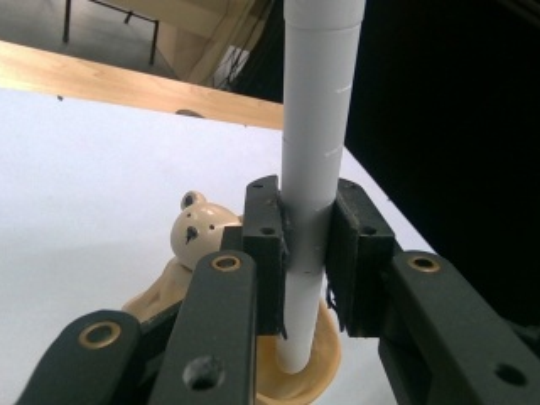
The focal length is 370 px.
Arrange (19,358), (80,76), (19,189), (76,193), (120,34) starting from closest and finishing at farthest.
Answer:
(19,358) → (19,189) → (76,193) → (80,76) → (120,34)

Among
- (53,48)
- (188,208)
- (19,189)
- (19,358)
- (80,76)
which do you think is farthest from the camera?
(53,48)

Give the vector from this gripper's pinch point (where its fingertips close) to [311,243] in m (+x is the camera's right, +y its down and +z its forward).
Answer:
(0.003, 0.008, -0.019)

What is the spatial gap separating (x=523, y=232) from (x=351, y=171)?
746mm

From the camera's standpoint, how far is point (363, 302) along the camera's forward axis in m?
0.081

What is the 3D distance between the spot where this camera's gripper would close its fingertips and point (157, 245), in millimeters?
153

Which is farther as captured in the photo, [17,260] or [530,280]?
[530,280]

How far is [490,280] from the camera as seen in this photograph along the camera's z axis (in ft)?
3.403

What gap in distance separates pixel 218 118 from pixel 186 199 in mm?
322

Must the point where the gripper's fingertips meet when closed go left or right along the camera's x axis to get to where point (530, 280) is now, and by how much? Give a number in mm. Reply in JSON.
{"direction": "right", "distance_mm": 678}

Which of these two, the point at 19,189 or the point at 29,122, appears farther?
the point at 29,122

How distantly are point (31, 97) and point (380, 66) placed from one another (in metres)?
1.171

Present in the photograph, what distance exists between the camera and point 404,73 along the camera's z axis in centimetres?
117.6

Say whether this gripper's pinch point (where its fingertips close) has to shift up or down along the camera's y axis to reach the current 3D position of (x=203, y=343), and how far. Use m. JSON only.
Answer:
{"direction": "down", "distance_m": 0.018}

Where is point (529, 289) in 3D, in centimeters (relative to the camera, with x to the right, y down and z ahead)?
(68.4, 23.0, 97.3)

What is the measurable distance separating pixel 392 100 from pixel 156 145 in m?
1.069

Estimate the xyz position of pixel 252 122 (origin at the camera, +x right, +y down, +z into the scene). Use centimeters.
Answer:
(-2.4, -10.7, 49.1)

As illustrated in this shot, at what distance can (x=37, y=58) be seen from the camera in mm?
337

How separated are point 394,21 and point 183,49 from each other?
1.081 meters

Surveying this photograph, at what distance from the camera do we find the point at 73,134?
0.265 metres

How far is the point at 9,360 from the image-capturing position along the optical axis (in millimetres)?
152

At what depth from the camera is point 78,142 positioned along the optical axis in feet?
0.861

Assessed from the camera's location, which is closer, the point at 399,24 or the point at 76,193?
the point at 76,193

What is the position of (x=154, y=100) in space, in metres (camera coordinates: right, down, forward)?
(-0.126, -0.111, 0.396)

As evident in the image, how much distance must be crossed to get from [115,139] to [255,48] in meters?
1.328

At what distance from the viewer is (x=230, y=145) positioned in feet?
1.241

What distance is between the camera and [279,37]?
1.423 metres
